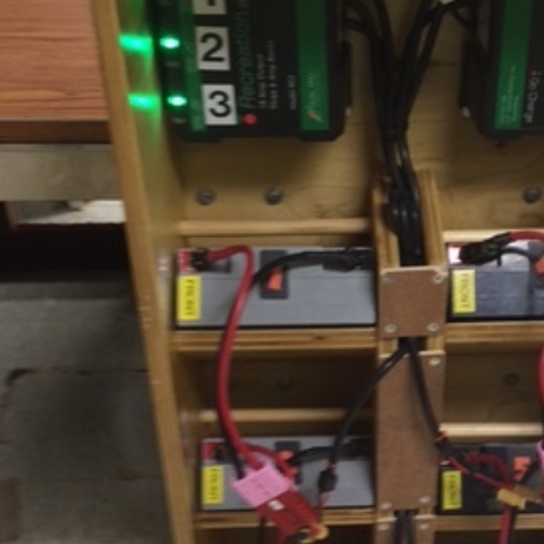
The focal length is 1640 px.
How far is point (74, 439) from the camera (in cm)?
227.1
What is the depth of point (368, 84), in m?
1.509
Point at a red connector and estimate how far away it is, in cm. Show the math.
Position in the image: (279, 502)
Opposite edges: (244, 473), (321, 536)
Apparent span = √((321 - 244)² + (536 - 473)²) = 99 px
True span ≈ 9.3 cm
Distance = focal length · true span / apparent span = 1640 · 9.3 / 99 = 154.1 cm
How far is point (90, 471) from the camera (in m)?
2.217
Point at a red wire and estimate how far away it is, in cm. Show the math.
Position in the image: (226, 364)
Opposite edges: (228, 248), (250, 467)
Apparent span = √((250 - 228)² + (467 - 248)²) = 220 px
True span ≈ 20.6 cm
Distance = focal length · true span / apparent span = 1640 · 20.6 / 220 = 153.6 cm
